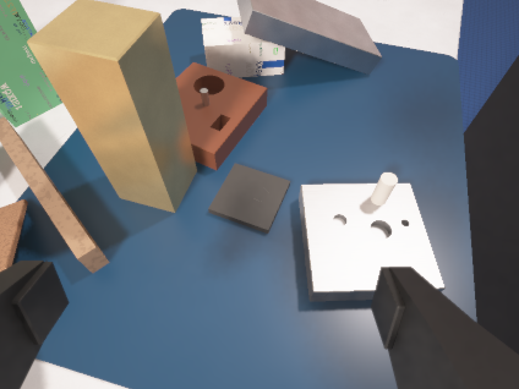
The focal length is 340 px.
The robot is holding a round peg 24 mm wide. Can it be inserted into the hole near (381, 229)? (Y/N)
N
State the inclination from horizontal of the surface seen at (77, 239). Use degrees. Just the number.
0
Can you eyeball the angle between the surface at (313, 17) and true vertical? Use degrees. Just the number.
68
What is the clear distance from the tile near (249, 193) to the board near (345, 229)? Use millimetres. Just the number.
10
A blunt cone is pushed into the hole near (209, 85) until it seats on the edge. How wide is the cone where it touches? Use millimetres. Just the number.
27
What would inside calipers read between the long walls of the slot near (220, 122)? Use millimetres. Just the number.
9
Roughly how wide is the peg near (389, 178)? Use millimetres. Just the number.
11
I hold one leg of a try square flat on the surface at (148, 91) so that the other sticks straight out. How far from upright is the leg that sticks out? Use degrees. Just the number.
90
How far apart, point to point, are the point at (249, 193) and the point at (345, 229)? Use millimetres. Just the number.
75
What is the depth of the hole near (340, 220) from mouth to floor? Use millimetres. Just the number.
5
